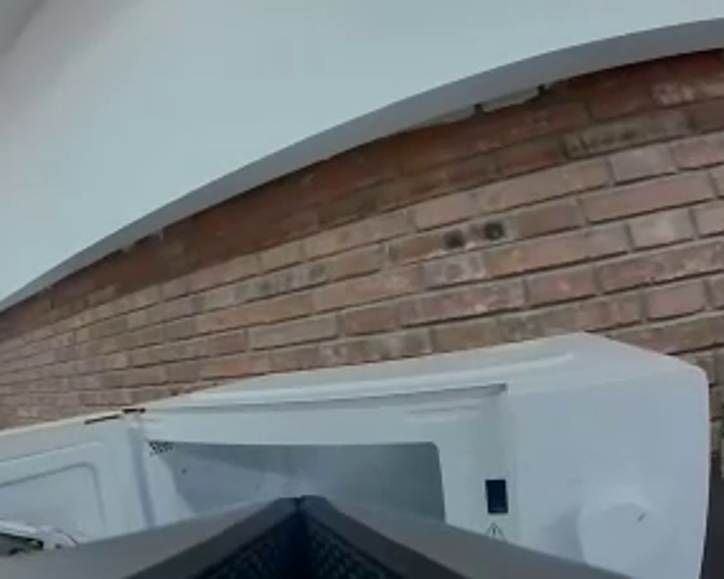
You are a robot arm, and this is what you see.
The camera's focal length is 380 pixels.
distance from camera to the microwave at 562,430 (inches): 6.6
d(the microwave at 562,430, the surface at 562,194) (inches): 22.5
the surface at 138,290 distance to camera (inches): 40.4
the surface at 562,194 camera depth (inches): 24.8
point-to-point distance the surface at 85,384–the surface at 285,306 (inches): 36.6
farther from camera (the surface at 285,306 vs the surface at 85,384): surface at 85,384
